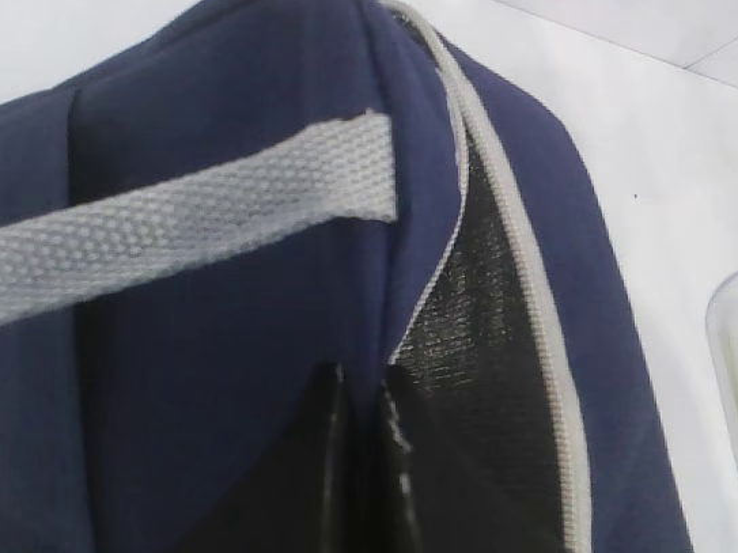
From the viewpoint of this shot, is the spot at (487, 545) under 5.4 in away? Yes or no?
Yes
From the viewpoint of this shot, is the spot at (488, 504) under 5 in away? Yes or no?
Yes
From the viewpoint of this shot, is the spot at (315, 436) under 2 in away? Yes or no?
No
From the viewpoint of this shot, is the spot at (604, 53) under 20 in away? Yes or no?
No
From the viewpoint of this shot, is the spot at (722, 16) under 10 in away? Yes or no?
No
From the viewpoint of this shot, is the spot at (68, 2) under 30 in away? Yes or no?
Yes
